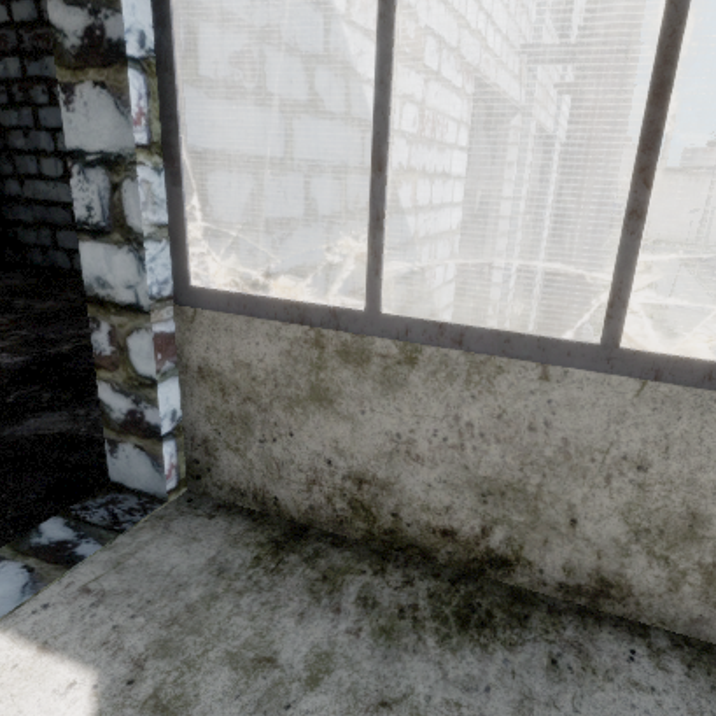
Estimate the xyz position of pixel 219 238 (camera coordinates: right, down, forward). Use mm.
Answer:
(-553, -475, 2314)

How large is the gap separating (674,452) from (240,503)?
1.58m

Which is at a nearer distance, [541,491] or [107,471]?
[541,491]

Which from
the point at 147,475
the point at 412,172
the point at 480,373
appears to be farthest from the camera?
the point at 412,172

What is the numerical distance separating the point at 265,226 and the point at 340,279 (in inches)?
34.5

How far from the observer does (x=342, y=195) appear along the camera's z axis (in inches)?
128

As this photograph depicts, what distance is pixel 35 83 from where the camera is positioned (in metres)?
6.23

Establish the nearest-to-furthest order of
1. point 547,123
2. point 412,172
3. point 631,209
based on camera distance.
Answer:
point 631,209, point 412,172, point 547,123

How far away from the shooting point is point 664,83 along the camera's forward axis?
1319mm

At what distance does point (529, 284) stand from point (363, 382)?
38.8ft

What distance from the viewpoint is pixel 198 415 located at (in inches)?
87.5

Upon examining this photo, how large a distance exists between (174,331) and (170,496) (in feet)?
2.20

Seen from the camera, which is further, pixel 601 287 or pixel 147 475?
pixel 601 287

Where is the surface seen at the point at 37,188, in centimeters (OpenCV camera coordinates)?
(-362, -191, 663)

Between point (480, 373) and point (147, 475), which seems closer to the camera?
point (480, 373)

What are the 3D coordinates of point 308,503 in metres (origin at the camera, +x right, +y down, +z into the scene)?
(-0.18, 0.56, 2.12)

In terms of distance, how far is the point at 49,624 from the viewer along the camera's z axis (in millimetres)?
1656

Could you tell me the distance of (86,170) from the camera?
1.97 metres

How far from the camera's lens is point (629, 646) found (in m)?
1.60

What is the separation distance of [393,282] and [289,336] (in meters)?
2.41

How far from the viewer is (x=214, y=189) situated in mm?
2241

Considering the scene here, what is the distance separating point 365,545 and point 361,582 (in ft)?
0.65

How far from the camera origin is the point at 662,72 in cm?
132
